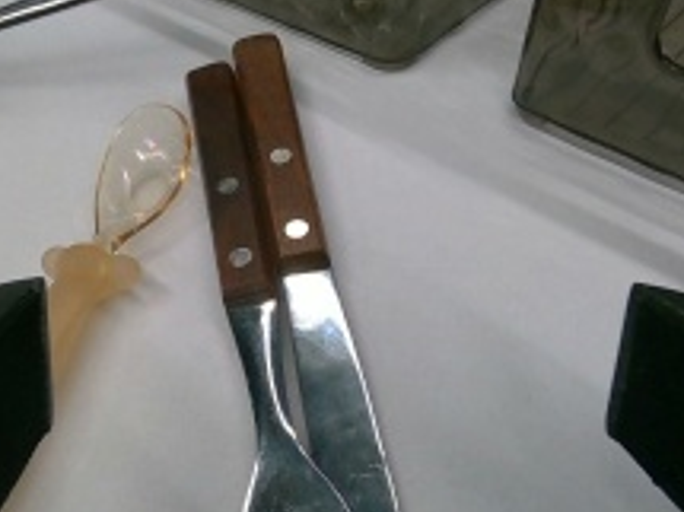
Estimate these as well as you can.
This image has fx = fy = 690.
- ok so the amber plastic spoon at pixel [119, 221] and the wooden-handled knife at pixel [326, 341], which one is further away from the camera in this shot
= amber plastic spoon
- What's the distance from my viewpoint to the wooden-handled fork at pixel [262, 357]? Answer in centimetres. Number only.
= 15.5
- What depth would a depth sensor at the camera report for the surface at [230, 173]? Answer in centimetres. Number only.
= 18.8
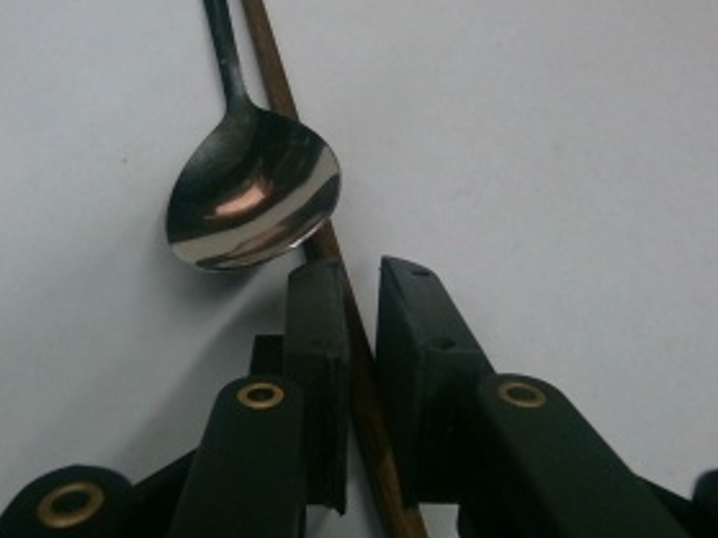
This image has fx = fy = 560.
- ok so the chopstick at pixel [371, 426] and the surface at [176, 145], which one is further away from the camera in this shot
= surface at [176, 145]
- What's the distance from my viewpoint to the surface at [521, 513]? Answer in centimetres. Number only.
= 5.8
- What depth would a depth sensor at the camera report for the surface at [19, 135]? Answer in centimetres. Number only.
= 12.0
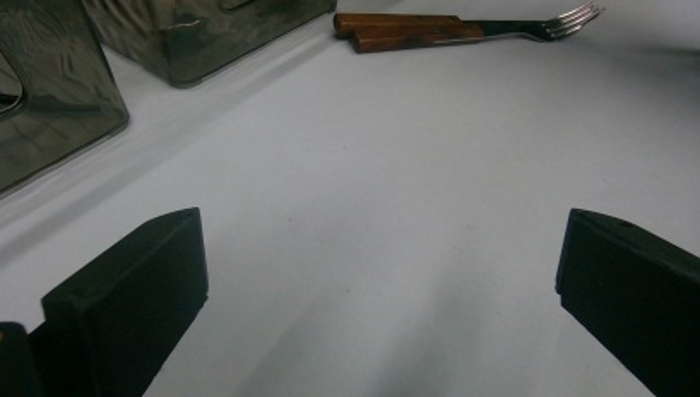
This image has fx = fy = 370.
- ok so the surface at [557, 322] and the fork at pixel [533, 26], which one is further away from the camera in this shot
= fork at pixel [533, 26]
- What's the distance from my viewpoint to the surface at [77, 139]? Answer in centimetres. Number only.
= 16.5
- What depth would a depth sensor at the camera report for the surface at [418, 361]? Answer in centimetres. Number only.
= 12.7
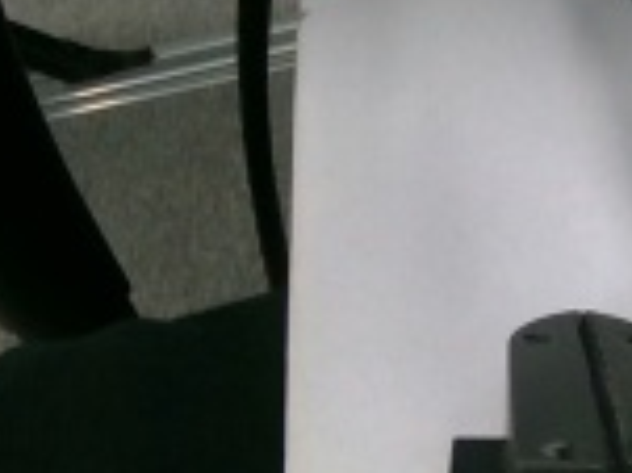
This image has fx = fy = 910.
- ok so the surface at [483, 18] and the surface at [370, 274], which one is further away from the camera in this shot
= surface at [483, 18]
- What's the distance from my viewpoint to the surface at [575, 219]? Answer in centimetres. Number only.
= 12.8
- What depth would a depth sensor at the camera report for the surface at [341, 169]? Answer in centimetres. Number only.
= 14.9
